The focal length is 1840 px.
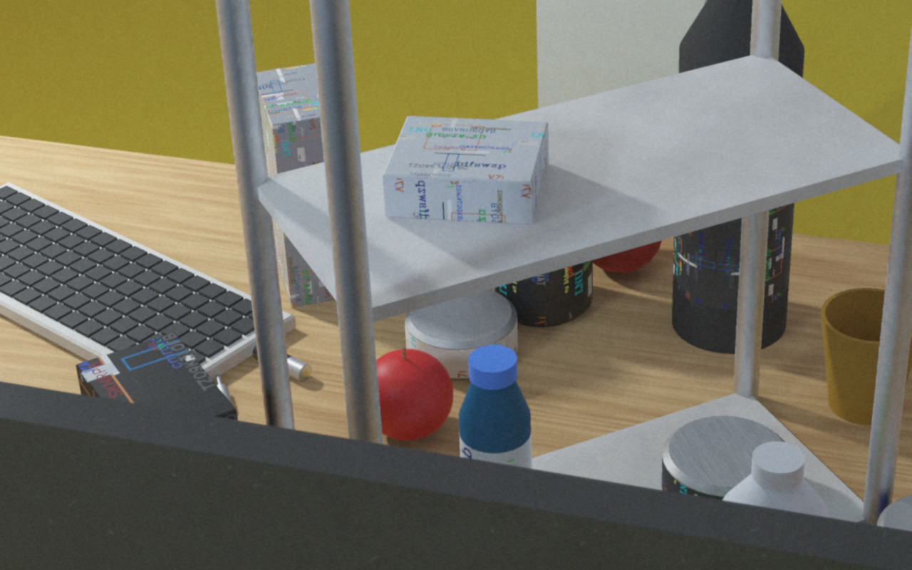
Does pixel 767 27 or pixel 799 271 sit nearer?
pixel 767 27

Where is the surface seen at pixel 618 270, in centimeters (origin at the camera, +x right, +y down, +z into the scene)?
(13.0, -1.2, 147.7)

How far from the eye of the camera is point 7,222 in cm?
157.0

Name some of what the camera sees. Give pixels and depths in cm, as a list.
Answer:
- box (467, 169): 102.0 cm
- can (462, 329): 137.2 cm

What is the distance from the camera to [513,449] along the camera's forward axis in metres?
1.15

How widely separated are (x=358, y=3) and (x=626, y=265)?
2.92 metres

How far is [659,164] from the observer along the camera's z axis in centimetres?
107.3

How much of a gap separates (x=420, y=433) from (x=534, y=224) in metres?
0.32

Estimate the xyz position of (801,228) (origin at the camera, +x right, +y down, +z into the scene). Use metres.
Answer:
(0.631, -0.103, 3.362)

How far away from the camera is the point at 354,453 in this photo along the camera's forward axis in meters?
0.63

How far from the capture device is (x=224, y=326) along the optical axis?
1.42 m

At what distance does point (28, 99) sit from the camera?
3939mm

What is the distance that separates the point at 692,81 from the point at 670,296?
0.33 metres

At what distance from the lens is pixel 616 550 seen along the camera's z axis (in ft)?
1.97

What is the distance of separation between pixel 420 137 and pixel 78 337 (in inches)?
18.62

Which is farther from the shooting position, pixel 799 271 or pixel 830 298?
pixel 799 271

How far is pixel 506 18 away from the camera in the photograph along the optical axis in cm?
418.9

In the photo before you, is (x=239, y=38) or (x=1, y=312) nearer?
(x=239, y=38)
